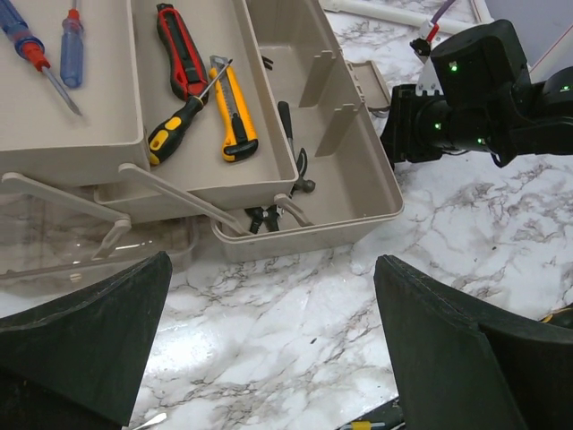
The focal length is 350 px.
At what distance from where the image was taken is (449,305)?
0.291 ft

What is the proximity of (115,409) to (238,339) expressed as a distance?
0.313 m

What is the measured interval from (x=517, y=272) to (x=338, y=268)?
273 mm

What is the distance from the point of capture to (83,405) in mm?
85

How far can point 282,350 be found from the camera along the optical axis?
40.6cm

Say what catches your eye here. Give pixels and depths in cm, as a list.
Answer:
- red utility knife (177, 49): 39.3 cm
- yellow-and-black screwdriver (175, 130): 33.7 cm
- yellow knife (234, 116): 36.1 cm

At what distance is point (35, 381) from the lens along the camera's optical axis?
0.069 metres

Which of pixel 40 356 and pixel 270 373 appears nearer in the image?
pixel 40 356

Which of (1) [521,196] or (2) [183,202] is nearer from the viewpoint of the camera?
(2) [183,202]

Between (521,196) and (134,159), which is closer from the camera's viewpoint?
(134,159)

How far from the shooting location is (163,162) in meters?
0.342

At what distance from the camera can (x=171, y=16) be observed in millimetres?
419

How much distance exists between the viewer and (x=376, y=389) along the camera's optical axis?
404mm

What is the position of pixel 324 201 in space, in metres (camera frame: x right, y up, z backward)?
(0.051, 0.026, -0.502)

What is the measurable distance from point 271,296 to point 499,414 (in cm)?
37.5

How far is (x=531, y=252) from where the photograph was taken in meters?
0.530

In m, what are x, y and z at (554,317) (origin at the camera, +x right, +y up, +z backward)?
(0.365, -0.135, -0.476)

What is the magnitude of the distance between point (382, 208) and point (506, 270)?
23.9 cm
